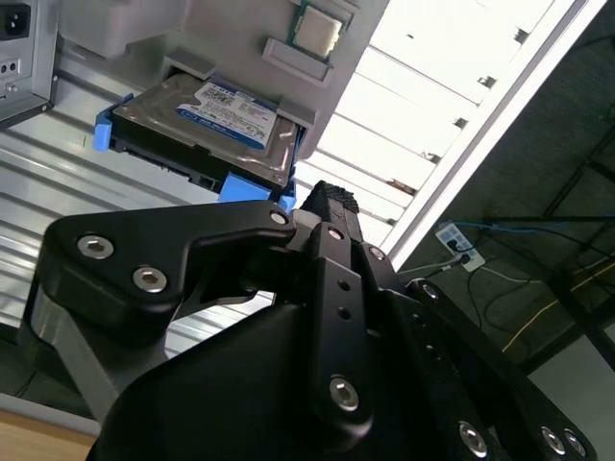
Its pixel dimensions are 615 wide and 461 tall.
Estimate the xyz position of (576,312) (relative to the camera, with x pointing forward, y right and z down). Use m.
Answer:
(1.236, 0.886, 0.275)

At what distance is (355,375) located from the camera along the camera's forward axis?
0.069m

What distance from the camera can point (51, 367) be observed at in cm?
7.9

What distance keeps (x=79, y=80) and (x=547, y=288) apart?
5.485 ft

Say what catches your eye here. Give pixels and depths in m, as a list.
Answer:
- disk (208, 120): 0.242 m
- processor chip (317, 35): 0.301 m

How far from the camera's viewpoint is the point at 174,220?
9.0 cm

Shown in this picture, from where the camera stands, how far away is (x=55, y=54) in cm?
32.5

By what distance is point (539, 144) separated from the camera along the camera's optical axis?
1.189 meters

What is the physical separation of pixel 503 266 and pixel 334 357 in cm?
157.1

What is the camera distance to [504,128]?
349mm

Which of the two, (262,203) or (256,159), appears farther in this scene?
(256,159)

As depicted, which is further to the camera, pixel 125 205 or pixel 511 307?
pixel 511 307

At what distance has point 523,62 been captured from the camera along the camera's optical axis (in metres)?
0.320

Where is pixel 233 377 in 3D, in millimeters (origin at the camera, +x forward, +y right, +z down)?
(65, -12, 26)

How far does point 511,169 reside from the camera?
1238 millimetres

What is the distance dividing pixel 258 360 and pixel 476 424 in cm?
4.2

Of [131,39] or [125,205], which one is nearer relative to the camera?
[131,39]

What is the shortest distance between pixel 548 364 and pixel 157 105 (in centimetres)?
194.8
